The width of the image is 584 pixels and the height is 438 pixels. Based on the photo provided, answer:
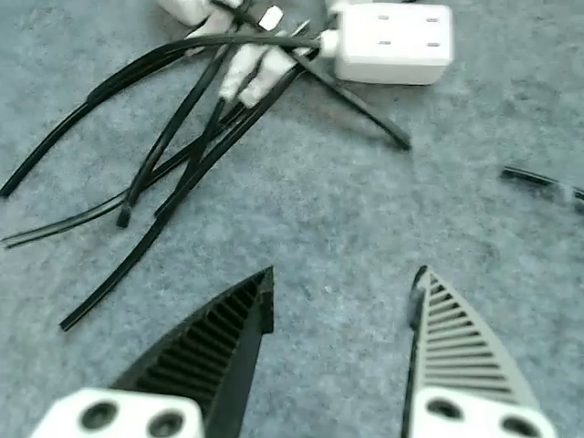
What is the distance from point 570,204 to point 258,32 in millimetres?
156

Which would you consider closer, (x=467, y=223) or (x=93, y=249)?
(x=467, y=223)

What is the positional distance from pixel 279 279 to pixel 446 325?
0.09m

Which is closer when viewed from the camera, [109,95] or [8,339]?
[8,339]

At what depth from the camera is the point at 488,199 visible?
0.17m

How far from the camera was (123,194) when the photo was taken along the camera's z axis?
19.8cm

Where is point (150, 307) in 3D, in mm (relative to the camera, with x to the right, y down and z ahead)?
(-63, 39, 182)

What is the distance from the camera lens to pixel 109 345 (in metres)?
0.18

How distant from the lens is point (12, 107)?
0.23m

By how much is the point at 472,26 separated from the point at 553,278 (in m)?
0.12

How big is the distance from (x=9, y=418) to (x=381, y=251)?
17.4cm

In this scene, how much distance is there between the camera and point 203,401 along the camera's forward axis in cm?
8.0

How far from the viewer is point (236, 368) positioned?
95 mm

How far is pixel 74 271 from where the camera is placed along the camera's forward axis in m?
0.19

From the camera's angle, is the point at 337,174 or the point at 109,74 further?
the point at 109,74

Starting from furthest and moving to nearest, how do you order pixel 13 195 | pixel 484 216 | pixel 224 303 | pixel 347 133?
pixel 13 195 > pixel 347 133 > pixel 484 216 > pixel 224 303

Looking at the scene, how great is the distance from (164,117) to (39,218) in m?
0.08

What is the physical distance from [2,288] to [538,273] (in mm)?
237

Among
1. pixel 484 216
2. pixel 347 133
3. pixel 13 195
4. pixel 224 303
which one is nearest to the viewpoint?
pixel 224 303

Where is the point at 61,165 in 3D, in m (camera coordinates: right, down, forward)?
(-0.120, -0.028, 0.215)

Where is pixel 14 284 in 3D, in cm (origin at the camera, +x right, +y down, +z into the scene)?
(-13.3, 3.1, 19.7)

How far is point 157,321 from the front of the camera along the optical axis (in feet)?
0.59

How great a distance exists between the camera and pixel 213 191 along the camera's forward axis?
19.5cm
